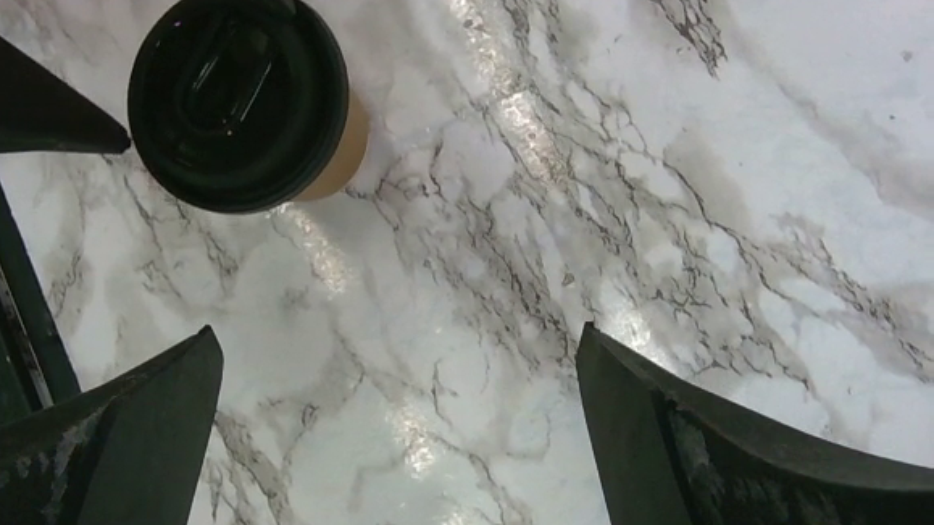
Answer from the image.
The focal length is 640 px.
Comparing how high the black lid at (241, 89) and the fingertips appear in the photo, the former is higher.
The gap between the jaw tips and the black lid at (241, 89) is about 13.2 centimetres.
